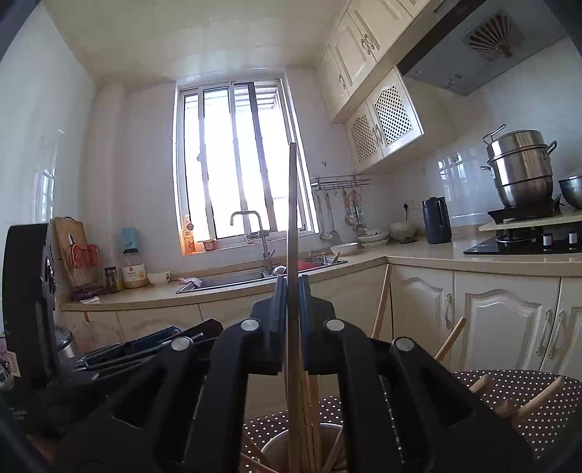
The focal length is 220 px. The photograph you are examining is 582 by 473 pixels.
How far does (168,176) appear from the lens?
4.439 feet

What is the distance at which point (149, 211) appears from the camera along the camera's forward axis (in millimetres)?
1295

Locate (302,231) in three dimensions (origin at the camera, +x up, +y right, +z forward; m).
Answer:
(-0.051, 0.085, 1.589)

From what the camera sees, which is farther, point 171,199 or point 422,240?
point 171,199

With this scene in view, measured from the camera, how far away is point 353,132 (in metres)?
1.560

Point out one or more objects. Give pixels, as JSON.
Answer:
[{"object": "holder", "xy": [276, 448]}]

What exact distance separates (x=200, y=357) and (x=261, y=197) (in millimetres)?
1553

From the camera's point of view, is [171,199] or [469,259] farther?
[171,199]

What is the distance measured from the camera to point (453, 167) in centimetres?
106.3

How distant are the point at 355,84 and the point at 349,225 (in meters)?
0.983

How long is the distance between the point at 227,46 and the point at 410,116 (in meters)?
1.357

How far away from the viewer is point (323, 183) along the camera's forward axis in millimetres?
1569

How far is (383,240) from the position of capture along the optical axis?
4.635ft

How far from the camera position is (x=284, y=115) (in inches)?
66.23

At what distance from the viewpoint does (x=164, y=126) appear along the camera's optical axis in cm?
137.4

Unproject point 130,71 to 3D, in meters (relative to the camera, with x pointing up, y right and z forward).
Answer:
(1.193, -1.243, 1.086)

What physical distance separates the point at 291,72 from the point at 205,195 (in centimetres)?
128.7

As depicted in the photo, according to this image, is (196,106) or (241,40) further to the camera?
(196,106)
